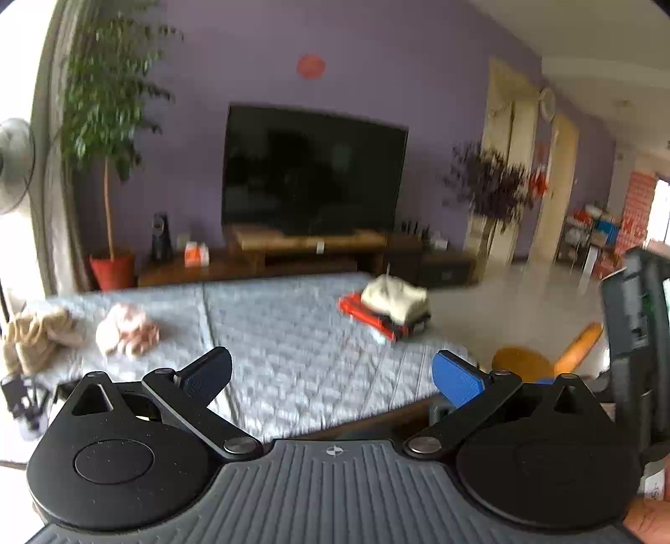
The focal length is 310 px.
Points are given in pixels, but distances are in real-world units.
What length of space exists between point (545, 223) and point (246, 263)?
3631 millimetres

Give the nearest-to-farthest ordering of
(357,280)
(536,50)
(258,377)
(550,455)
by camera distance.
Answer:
(550,455) → (258,377) → (357,280) → (536,50)

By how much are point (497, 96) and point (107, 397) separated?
10.220ft

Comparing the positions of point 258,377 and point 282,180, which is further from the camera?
point 282,180

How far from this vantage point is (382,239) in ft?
6.00

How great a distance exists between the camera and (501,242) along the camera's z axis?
3041 millimetres

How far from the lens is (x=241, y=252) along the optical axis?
1.44m

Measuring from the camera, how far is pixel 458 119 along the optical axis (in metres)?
2.10

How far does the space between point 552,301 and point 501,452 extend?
2.92 metres

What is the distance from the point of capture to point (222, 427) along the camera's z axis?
70 millimetres

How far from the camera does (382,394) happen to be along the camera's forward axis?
625 mm

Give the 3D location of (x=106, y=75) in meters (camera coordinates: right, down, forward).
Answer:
(-0.969, -0.878, 0.840)

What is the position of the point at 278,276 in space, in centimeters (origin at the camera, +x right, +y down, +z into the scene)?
(-26.6, -2.2, 150.0)

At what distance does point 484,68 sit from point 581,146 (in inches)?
92.96

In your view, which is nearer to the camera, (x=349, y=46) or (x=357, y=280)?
(x=357, y=280)

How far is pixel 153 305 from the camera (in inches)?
32.83

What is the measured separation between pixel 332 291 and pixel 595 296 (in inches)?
128.40

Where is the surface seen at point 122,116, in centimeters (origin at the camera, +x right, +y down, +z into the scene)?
(-81.8, -63.6, 88.1)

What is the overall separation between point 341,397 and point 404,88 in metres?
2.06

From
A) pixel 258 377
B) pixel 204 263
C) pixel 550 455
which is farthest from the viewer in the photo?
pixel 204 263

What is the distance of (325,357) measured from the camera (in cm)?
72.7

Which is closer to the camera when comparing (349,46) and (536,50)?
(349,46)

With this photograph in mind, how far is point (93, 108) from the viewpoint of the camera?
2.711 feet
